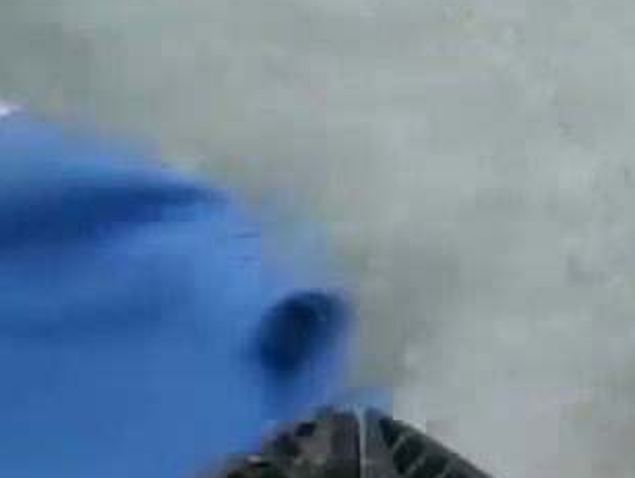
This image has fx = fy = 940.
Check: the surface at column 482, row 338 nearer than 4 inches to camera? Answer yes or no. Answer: No.
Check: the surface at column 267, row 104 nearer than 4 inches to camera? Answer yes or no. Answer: No.
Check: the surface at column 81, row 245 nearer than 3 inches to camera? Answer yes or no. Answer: No.
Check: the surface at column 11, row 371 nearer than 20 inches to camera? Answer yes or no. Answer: Yes.
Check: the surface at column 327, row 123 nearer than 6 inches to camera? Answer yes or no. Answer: No.
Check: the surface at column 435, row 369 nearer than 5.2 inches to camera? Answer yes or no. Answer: No.
